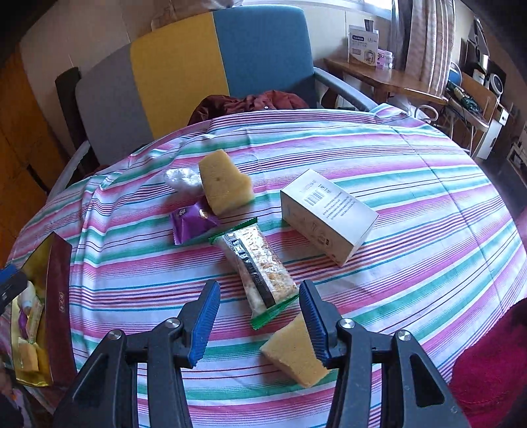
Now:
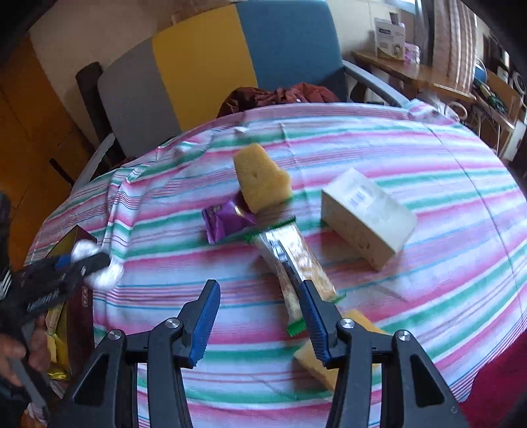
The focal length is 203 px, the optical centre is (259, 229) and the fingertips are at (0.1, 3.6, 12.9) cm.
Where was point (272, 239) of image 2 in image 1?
[234, 240]
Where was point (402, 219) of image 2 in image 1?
[362, 216]
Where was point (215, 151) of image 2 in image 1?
[183, 157]
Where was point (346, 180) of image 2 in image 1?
[305, 181]
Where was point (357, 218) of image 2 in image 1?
[316, 216]
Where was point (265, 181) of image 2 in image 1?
[228, 185]
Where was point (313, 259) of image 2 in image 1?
[273, 257]
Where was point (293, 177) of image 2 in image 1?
[256, 181]
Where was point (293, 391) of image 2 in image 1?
[263, 386]
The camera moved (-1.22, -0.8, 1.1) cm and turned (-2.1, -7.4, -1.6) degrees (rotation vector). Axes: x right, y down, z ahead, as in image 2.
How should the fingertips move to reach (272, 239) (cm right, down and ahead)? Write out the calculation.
Match in image 1: (234, 240)
Lens distortion: small
Without the rotation = (234, 240) rotated by (2.1, 7.4, 1.6) degrees = (260, 232)
Parallax in x = 260 - 272 = -12 px
Pixels from centre = 260 - 259 = 1 px
Depth = (focal length × move right - pixels from centre × move ahead) / parallax = (203 × (-1.22) - 1 × 1.1) / (-12) = (-247.66 - 1.1) / (-12) = -248.76 / (-12) = 20.7 cm
Right of the camera = (x - centre x) × depth / focal length = (272 - 259) × 20.7 / 203 = 1.3 cm
Down from the camera = (y - centre y) × depth / focal length = (239 - 229) × 20.7 / 203 = 1.0 cm
From the fingertips = (right, down, depth) - fingertips = (1.3, 1.0, 20.7) - (0.1, 3.6, 12.9) = (1.2, -2.6, 7.8) cm
Between the fingers? no
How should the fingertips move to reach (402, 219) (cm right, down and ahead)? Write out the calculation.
Match in image 1: (362, 216)
Lens distortion: too large to triangulate
Estimated depth ≈ 15.3 cm
Right of the camera ≈ 13.3 cm
Down from the camera ≈ -0.9 cm
From the fingertips = (right, down, depth) - fingertips = (13.3, -0.9, 15.3) - (0.1, 3.6, 12.9) = (13.2, -4.5, 2.4) cm
Between the fingers? no
